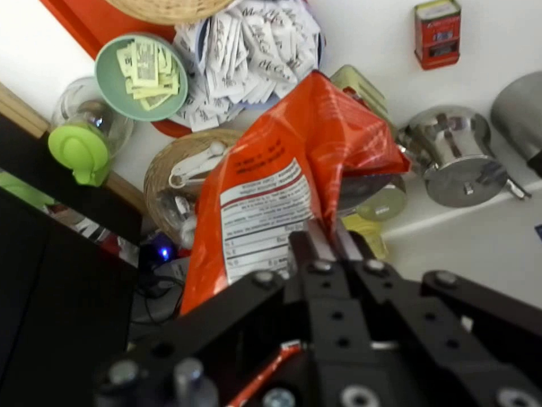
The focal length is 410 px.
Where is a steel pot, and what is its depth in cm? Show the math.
Location: (454, 152)
Opposite edges: (429, 108), (483, 203)
Span in pixels = √((483 − 429)² + (203 − 108)²) = 109 px
Physical span ≈ 14.7 cm
Depth = focal length × physical span / span in pixels = 410 × 14.7 / 109 = 55.3 cm
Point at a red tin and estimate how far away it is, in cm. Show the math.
Location: (437, 39)
Opposite edges: (415, 35), (460, 34)
Span in pixels = √((460 − 415)² + (35 − 34)²) = 45 px
Physical span ≈ 5.1 cm
Depth = focal length × physical span / span in pixels = 410 × 5.1 / 45 = 46.5 cm
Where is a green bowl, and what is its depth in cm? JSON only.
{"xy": [114, 93], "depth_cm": 54.3}
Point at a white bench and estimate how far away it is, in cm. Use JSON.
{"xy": [368, 28], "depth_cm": 53.8}
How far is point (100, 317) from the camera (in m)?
0.562
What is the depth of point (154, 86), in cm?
53.7
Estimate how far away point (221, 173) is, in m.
0.202
